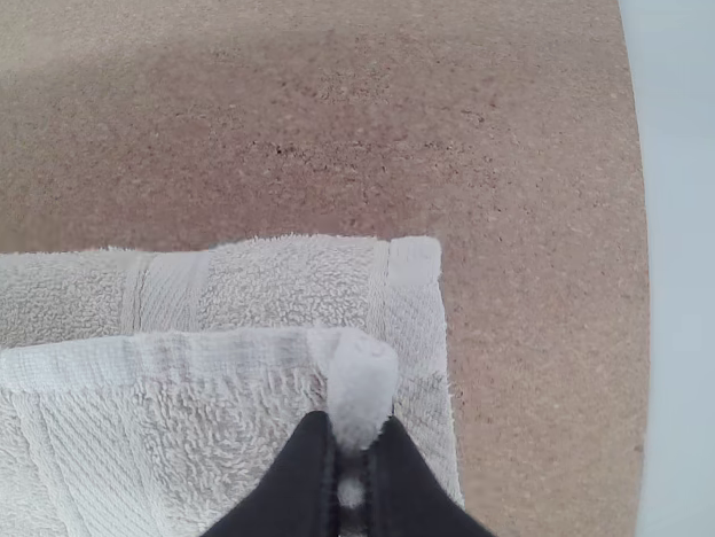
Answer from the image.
Q1. what depth is the spot at pixel column 516, row 96 at
(a) 52 mm
(b) 105 mm
(c) 214 mm
A1. (c)

Q2. whats closer to the camera the spot at pixel column 339, row 428 or the spot at pixel column 411, row 162
(a) the spot at pixel column 411, row 162
(b) the spot at pixel column 339, row 428
A2. (b)

Q3. Judge whether the spot at pixel column 143, row 96 lies more than 390 mm away from the camera.
(a) Yes
(b) No
A3. (b)

Q4. what depth is the spot at pixel column 668, row 156 at
(a) 401 mm
(b) 111 mm
(c) 59 mm
(d) 211 mm
A4. (d)

Q5. Is the gap between the camera and the spot at pixel column 548, row 479 smaller than 500 mm?
(a) No
(b) Yes
A5. (b)

